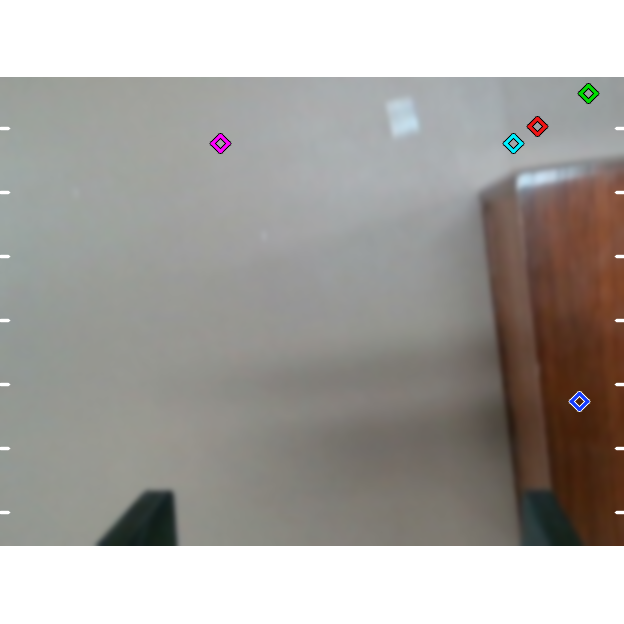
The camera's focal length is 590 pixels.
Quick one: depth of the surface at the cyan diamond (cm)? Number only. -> 50.2
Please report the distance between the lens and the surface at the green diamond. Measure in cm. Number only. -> 48.5
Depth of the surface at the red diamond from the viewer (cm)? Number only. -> 49.7
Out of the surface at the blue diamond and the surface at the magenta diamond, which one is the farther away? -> surface at the magenta diamond
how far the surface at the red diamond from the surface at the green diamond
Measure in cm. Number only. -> 5.2
